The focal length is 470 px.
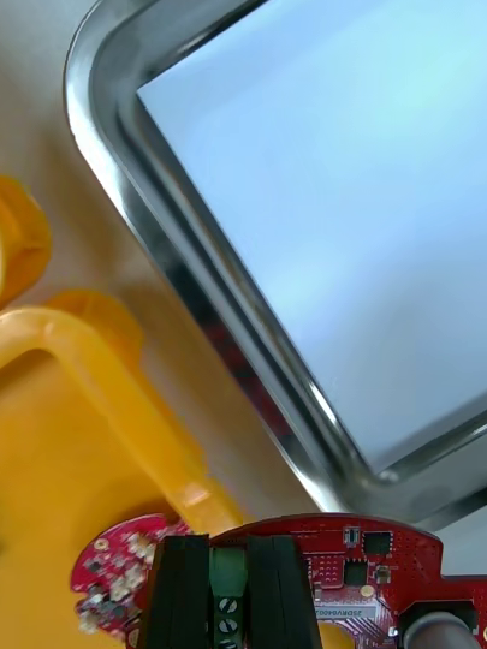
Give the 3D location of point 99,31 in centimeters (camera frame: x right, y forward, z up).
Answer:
(-4.9, 15.8, 9.9)

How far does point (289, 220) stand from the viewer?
206 millimetres

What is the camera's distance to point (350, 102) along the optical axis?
0.195 meters

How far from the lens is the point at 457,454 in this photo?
0.234 meters

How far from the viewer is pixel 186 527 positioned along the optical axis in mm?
230

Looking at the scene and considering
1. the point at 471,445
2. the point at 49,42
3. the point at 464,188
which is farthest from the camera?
the point at 471,445

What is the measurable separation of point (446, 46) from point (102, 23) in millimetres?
135

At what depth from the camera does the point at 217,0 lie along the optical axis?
172mm

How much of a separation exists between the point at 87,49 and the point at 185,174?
0.190 ft

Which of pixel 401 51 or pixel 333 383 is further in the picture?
pixel 333 383

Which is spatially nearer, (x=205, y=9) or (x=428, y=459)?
(x=205, y=9)

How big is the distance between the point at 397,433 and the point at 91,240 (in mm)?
173

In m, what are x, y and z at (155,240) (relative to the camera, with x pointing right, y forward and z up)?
(-0.033, 0.177, 0.031)

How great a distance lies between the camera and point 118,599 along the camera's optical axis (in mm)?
238

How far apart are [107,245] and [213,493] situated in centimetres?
11.5

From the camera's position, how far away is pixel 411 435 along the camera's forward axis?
239mm

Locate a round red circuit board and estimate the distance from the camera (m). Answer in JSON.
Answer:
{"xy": [375, 585], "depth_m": 0.121}

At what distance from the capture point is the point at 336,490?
0.222 metres
